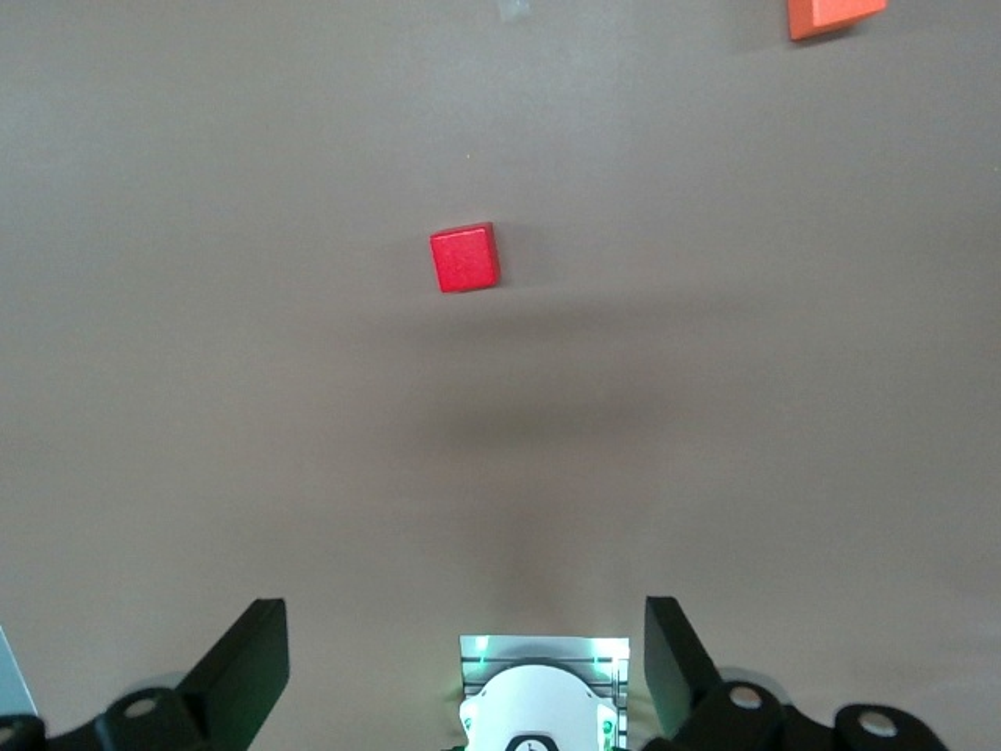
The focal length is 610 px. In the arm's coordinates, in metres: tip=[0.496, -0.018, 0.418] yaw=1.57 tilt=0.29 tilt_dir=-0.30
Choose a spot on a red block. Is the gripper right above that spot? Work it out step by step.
Red block: pixel (463, 251)
Going straight down, the gripper lands at: (533, 282)
Offset right in the picture ≈ -0.057 m
Offset up in the picture ≈ 0.037 m
Picture right, in the arm's axes = (cos(yaw), sin(yaw)) = (cos(1.57), sin(1.57)) = (0.001, 1.000)
Picture up, in the arm's axes = (-sin(yaw), cos(yaw)) = (-1.000, 0.001)
Move = offset right · picture right + offset up · picture up = -0.057 · (0.001, 1.000) + 0.037 · (-1.000, 0.001) = (-0.037, -0.057) m
Goal = tip + move = (0.496, -0.018) + (-0.037, -0.057) = (0.459, -0.075) m
Length of the move = √((-0.037)² + (-0.057)²) = 0.068 m
Lined up (within 0.02 m)? 0.068 ≥ 0.02, so no
